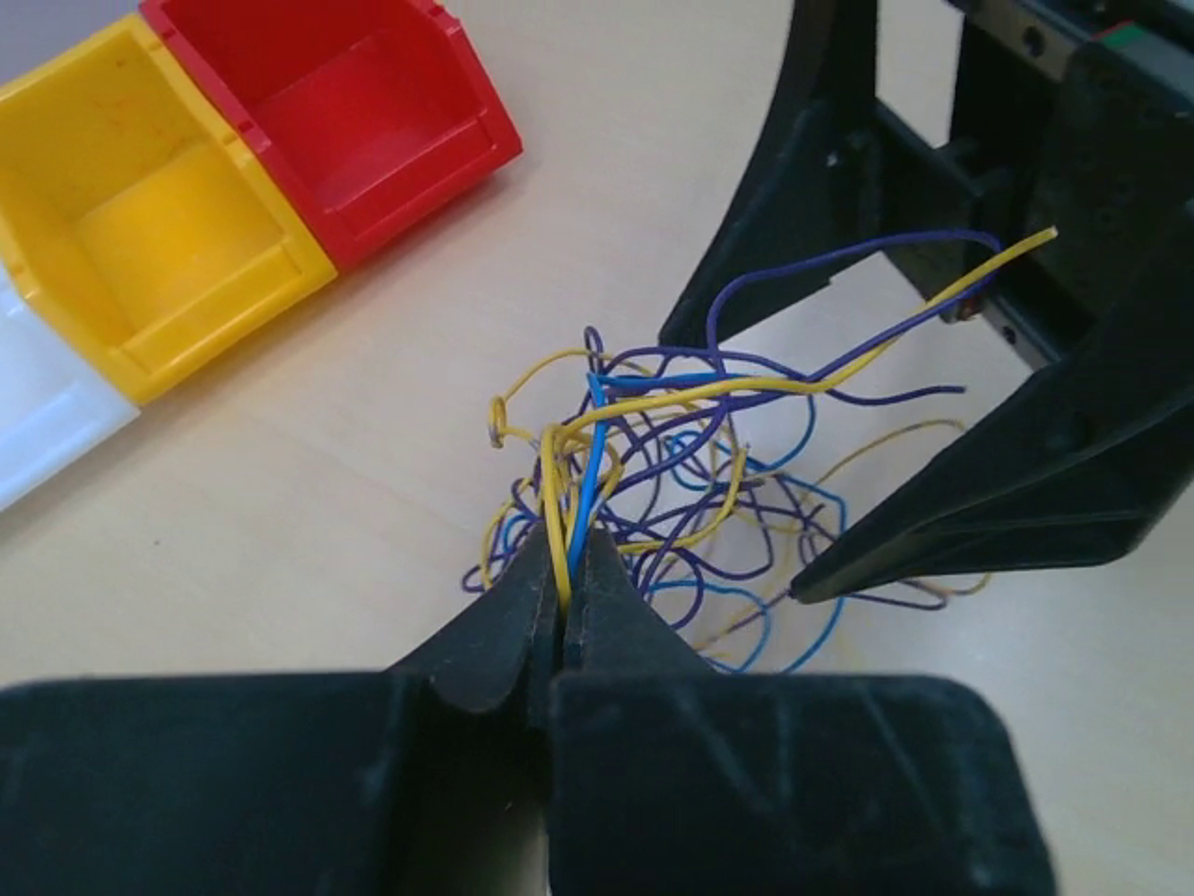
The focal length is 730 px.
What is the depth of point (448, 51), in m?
0.371
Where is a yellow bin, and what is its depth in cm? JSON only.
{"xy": [152, 238], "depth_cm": 42.9}
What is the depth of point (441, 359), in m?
0.386
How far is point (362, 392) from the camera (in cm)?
38.4
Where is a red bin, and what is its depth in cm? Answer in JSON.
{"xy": [362, 101], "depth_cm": 45.1}
